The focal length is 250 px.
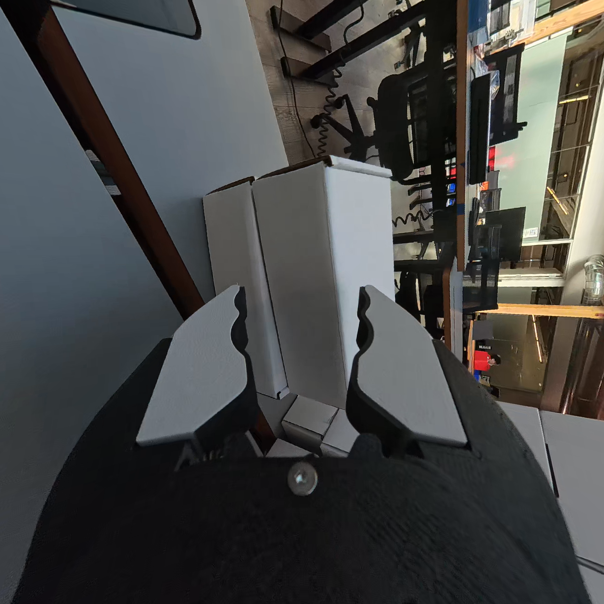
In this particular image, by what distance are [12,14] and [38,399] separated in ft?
0.60

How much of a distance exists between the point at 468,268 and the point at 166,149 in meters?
2.23

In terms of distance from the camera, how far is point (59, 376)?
129 millimetres

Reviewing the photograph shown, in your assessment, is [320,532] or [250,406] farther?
[250,406]

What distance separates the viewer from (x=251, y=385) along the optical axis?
73 millimetres

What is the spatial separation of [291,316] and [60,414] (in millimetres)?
132

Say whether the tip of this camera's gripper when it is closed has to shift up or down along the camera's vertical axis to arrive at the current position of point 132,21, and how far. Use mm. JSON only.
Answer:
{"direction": "up", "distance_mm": 157}

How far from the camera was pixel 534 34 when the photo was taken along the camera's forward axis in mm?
3718

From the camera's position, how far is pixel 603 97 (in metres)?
4.23

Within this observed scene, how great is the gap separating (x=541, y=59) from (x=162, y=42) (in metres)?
7.46

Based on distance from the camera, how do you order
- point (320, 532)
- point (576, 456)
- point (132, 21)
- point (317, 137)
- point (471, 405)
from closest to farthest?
point (320, 532)
point (471, 405)
point (132, 21)
point (576, 456)
point (317, 137)

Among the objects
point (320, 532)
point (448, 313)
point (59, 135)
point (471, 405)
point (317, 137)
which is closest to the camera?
point (320, 532)

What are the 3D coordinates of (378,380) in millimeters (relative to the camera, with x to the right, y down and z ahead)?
(23, 23, 75)

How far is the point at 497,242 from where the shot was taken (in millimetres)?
2991

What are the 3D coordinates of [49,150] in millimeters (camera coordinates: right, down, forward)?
(-122, -73, 122)

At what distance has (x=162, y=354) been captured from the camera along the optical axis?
8.4 centimetres

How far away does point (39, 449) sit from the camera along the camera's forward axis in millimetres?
124

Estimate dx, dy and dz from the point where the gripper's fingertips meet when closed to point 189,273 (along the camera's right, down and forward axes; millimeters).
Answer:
(-82, -13, 39)

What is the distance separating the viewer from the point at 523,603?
36 millimetres

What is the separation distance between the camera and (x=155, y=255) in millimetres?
165

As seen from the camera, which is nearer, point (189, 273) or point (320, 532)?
point (320, 532)

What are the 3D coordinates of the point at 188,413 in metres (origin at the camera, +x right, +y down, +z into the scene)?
(-0.029, 0.029, 0.066)

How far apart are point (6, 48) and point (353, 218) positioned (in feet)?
0.58

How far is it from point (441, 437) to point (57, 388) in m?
0.17

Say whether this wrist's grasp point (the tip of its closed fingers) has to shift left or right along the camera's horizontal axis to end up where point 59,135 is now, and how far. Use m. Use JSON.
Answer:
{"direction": "left", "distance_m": 0.120}

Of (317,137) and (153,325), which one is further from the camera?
(317,137)

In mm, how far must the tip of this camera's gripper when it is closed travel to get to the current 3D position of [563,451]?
231
